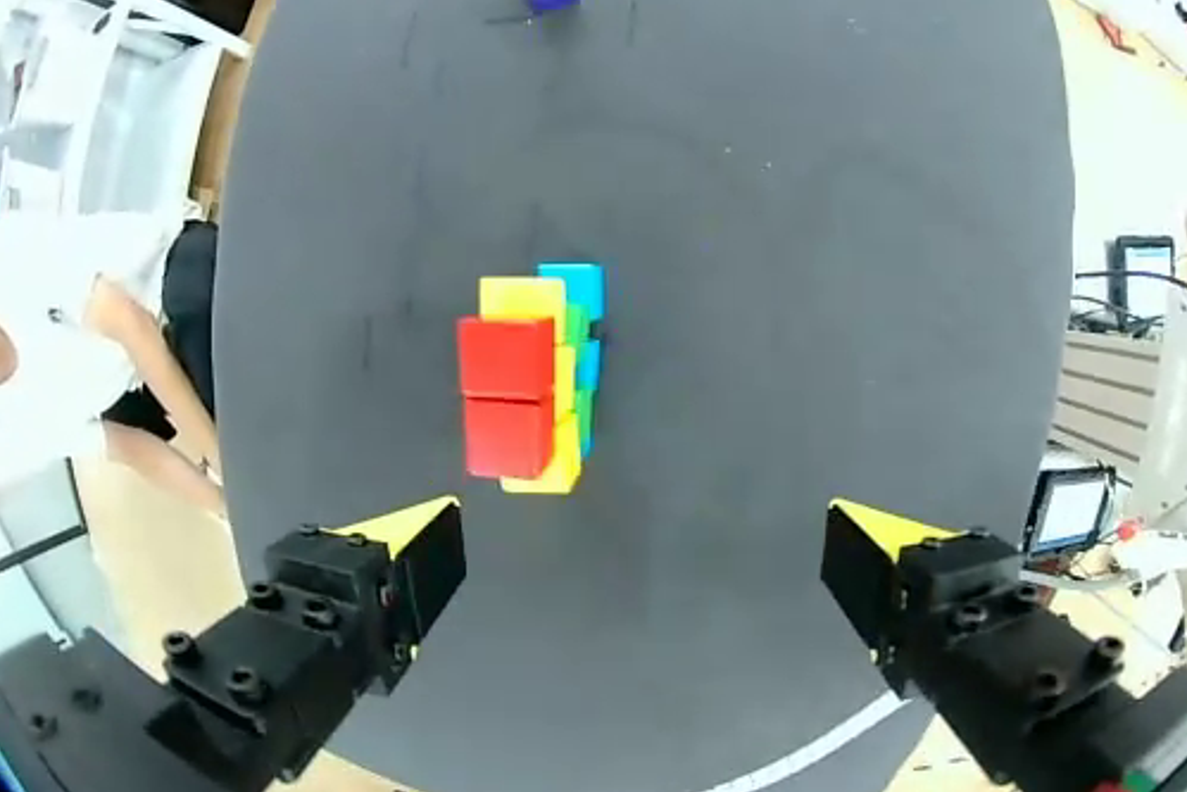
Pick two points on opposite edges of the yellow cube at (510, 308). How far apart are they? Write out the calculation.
True span ~ 3.8 cm
Opposite edges: (478, 307), (564, 310)
Apparent span = sqrt((564 - 478)**2 + (310 - 307)**2) = 86 px
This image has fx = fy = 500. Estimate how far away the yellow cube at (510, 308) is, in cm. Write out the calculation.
Depth = focal length * true span / apparent span = 500 * 3.8 / 86 = 22.1 cm
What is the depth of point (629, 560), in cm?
30.4
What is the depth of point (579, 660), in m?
0.312
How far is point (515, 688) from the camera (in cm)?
31.8
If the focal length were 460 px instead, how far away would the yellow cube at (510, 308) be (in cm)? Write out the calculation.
Depth = focal length * true span / apparent span = 460 * 3.8 / 86 = 20.3 cm
